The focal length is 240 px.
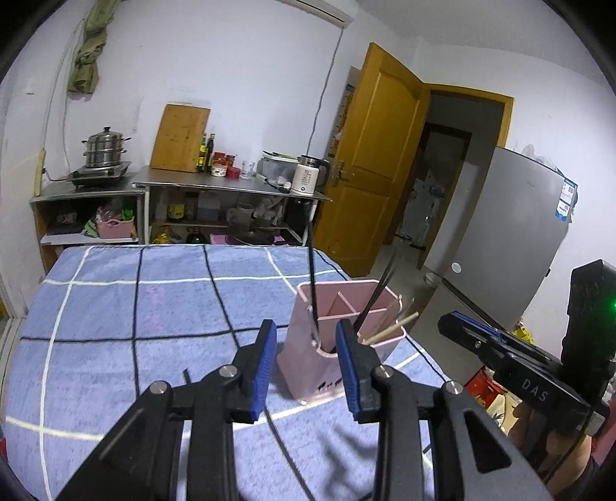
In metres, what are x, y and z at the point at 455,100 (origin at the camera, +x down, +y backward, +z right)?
(-2.208, -2.115, 2.025)

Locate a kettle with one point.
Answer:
[306,177]

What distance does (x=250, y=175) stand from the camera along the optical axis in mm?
1471

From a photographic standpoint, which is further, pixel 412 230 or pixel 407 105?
pixel 412 230

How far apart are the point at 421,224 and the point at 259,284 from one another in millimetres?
3923

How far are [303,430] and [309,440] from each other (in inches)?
0.64

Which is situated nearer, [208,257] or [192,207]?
[208,257]

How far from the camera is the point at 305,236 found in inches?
62.09

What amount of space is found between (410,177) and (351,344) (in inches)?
142.64

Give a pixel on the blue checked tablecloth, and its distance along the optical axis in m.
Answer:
(134, 301), 0.342 m

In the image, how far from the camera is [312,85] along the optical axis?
55.25 inches

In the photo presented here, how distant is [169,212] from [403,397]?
5.173ft

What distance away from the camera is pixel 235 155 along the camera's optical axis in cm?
146.4

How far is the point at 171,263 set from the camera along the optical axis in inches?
18.59

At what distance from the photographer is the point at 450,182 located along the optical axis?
2936 mm

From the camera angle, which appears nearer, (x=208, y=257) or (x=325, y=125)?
(x=208, y=257)

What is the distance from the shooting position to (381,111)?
4.566 feet

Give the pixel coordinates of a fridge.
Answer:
(508, 239)

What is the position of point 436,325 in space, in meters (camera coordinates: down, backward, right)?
(0.330, -1.120, 0.718)

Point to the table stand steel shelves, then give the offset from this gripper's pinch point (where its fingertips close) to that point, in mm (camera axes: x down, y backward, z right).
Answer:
(231,185), offset (-467, -1070, -400)

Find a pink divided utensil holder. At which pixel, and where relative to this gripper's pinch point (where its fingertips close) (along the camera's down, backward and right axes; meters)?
(308,370), offset (0.091, -0.133, 0.005)

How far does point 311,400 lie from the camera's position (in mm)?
287
